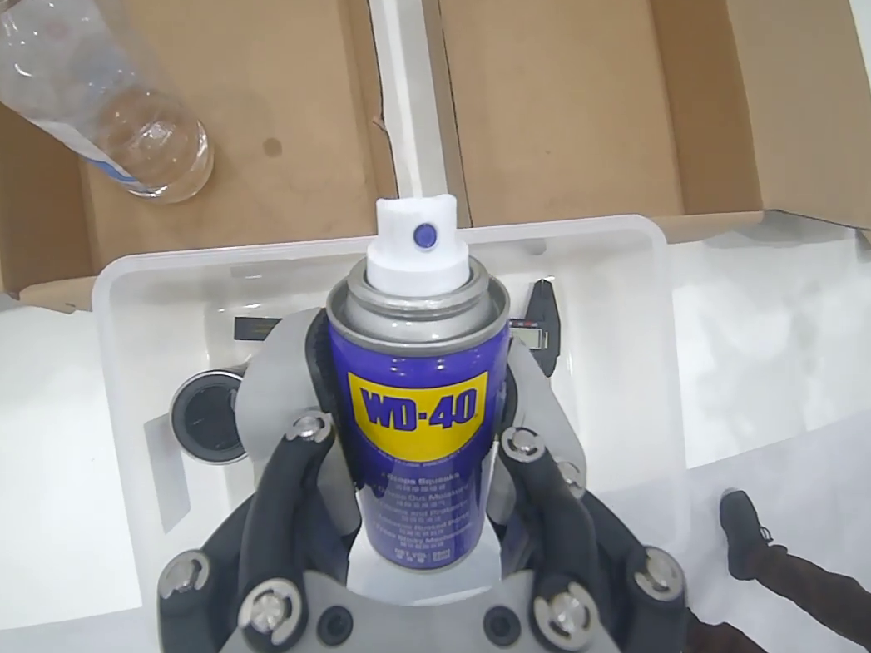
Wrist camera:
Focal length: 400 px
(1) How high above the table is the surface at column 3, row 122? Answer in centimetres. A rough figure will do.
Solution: 6
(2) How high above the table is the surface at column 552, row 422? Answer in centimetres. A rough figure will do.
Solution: 20
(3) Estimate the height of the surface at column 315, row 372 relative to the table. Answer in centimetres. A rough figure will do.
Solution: 19
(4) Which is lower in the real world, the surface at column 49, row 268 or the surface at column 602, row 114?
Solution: surface at column 602, row 114
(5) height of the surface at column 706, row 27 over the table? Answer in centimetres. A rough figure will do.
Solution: 5
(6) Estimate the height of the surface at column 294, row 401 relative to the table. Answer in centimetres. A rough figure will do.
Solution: 19
